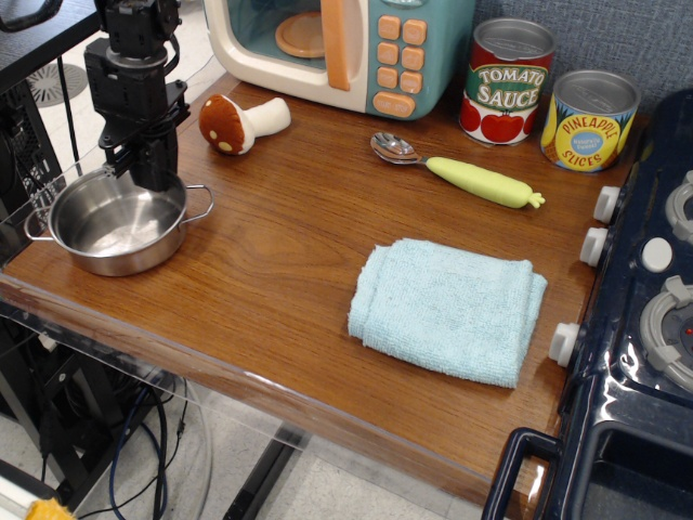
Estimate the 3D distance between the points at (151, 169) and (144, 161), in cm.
0.7
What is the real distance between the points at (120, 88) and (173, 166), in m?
0.078
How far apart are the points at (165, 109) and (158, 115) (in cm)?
0.9
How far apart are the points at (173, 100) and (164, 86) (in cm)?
2.2
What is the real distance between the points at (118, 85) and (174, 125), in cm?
5.4
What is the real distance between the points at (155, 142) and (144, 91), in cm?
4.0
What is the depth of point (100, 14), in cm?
43.0
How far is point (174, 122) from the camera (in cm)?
50.0
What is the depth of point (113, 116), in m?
0.471
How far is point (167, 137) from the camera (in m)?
0.499
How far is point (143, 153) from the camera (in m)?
0.482
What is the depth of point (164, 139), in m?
0.503
